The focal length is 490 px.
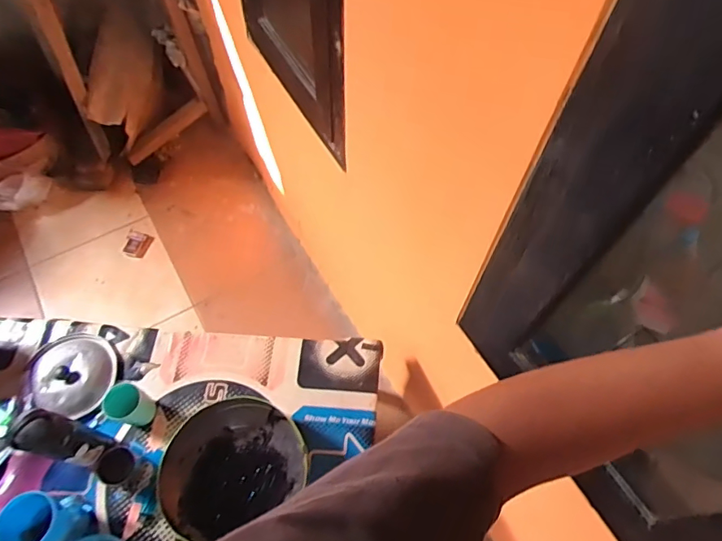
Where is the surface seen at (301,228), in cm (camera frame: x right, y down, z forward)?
(-20.6, -14.5, 171.9)

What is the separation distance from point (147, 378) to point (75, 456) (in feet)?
0.722

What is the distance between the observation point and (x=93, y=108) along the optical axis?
1585 millimetres

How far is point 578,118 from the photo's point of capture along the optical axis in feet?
1.375

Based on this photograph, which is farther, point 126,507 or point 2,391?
point 2,391

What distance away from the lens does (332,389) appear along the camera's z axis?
1.074 metres

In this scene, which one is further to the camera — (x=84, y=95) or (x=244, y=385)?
(x=84, y=95)

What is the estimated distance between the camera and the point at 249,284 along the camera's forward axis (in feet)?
5.617

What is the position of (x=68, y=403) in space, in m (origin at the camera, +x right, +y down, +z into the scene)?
(-0.604, 0.275, 1.044)

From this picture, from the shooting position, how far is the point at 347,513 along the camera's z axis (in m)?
0.255

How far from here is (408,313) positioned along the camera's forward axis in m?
1.320

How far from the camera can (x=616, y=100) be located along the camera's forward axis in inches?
14.88

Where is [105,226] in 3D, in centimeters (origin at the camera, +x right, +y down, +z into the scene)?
(-92.1, -16.0, 181.6)

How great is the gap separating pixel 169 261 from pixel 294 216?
0.465m

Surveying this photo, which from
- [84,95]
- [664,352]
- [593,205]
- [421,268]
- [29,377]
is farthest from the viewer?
[84,95]

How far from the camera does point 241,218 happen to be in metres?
1.788

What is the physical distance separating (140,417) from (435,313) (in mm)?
706

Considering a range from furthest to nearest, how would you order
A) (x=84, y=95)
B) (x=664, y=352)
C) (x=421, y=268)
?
(x=84, y=95)
(x=421, y=268)
(x=664, y=352)

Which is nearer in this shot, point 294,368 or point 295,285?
point 294,368

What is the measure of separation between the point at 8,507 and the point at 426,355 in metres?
0.893

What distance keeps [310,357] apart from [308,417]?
133mm

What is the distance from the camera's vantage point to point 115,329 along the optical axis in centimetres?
114.1

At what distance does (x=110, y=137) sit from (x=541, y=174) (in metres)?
1.709
